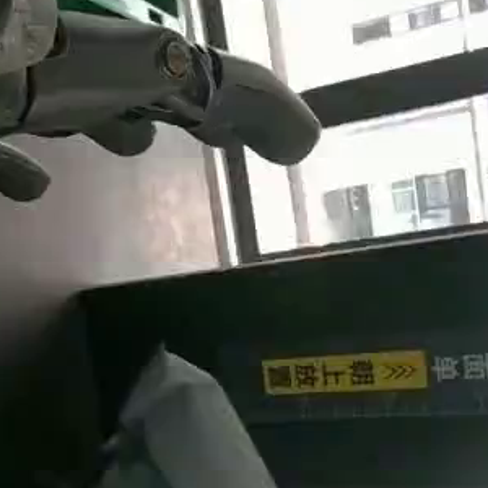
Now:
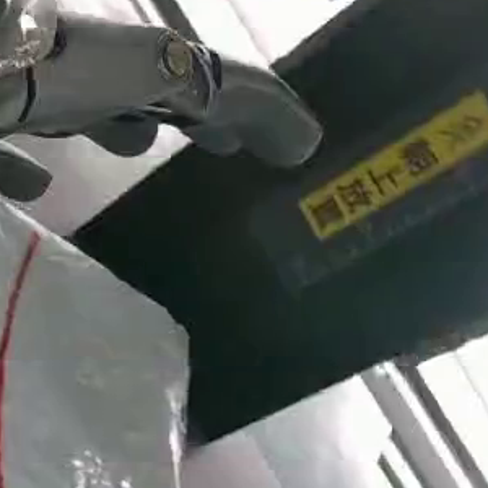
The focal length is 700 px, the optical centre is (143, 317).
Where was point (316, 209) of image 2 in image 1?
[273, 370]
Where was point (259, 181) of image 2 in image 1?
[238, 330]
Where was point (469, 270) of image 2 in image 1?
[360, 466]
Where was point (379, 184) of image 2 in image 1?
[326, 377]
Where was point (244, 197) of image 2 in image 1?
[222, 336]
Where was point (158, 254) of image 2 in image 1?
[135, 344]
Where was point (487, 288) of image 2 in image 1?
[367, 484]
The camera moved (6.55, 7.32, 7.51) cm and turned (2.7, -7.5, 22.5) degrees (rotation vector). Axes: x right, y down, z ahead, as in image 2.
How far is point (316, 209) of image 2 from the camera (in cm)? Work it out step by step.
Match in image 1: (273, 370)
Lens distortion: small
Corrected for the turn = (273, 370) rotated by (-2.7, 7.5, -22.5) degrees = (386, 331)
Disparity in y = 331 - 209 = 122 px
Pixels from centre = 331 - 317 = 14 px
Depth = (focal length * move down - pixels from centre * move ahead) / disparity = (700 * 7.32 - 14 * 7.51) / 122 = (5124 - 105.14) / 122 = 5018.86 / 122 = 41.1 cm
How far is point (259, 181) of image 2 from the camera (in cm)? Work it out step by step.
Match in image 1: (238, 330)
Lens distortion: small
Corrected for the turn = (238, 330) rotated by (-2.7, 7.5, -22.5) degrees = (335, 306)
Disparity in y = 306 - 181 = 125 px
Pixels from centre = 306 - 317 = -11 px
Depth = (focal length * move down - pixels from centre * move ahead) / disparity = (700 * 7.32 - (-11) * 7.51) / 125 = (5124 - (-82.61)) / 125 = 5206.61 / 125 = 41.7 cm
